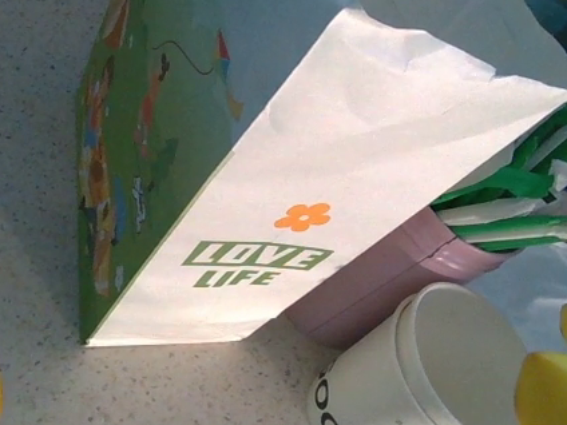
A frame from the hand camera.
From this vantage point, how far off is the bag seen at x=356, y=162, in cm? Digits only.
19.5
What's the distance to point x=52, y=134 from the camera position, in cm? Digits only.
37.6
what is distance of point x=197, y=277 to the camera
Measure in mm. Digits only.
254
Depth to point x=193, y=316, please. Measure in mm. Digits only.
300
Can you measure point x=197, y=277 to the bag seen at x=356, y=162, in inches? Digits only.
4.1
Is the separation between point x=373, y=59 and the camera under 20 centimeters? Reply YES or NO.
YES.
